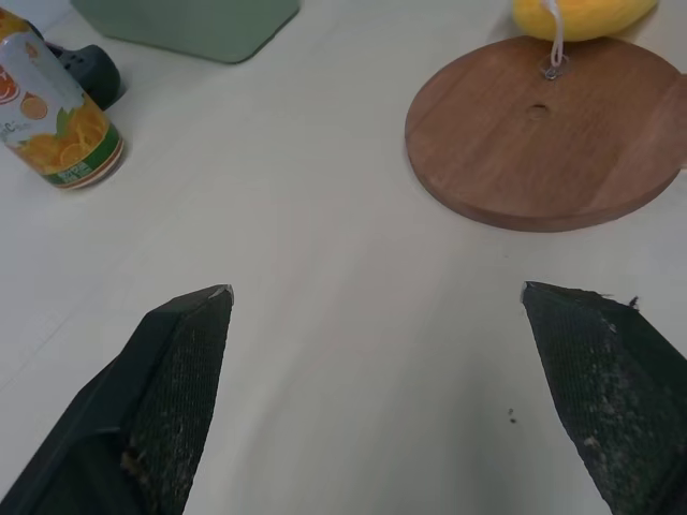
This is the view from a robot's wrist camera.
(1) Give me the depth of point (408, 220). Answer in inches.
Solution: 9 in
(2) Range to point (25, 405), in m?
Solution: 0.23 m
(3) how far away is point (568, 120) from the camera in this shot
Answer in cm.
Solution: 22 cm
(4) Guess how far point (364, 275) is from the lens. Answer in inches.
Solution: 8 in
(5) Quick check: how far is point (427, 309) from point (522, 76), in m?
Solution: 0.15 m
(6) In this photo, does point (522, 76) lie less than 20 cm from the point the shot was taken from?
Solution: no
